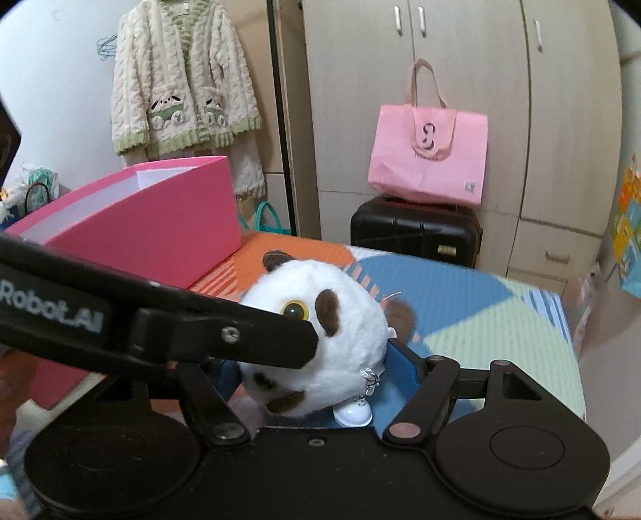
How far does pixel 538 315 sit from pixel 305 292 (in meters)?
0.23

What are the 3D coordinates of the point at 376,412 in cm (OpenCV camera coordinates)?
(3.5, 7.7, 15.9)

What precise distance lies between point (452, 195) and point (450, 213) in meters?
0.06

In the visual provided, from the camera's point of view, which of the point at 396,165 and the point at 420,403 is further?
the point at 396,165

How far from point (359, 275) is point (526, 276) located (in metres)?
0.90

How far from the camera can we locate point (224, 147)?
1.10 meters

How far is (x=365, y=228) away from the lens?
2.643 feet

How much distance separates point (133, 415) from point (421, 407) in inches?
2.71

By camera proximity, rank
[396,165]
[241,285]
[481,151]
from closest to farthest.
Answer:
[241,285] → [481,151] → [396,165]

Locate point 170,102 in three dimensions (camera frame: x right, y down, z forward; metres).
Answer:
(-0.477, -0.580, 0.769)

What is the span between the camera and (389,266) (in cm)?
29.4

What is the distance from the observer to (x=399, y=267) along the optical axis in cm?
29.3

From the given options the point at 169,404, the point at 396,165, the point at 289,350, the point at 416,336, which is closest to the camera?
the point at 289,350

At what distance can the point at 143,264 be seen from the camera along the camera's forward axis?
0.23m

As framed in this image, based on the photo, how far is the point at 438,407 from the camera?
0.211 feet

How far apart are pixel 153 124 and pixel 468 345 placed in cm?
102.4

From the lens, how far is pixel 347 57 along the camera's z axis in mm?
745

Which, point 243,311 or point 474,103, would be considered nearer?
point 243,311

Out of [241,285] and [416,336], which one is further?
[241,285]

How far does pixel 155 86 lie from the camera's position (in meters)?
0.72

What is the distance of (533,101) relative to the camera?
570mm

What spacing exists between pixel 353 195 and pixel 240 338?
0.98 meters

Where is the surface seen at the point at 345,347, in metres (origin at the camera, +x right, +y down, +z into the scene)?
(0.012, 0.028, 0.119)
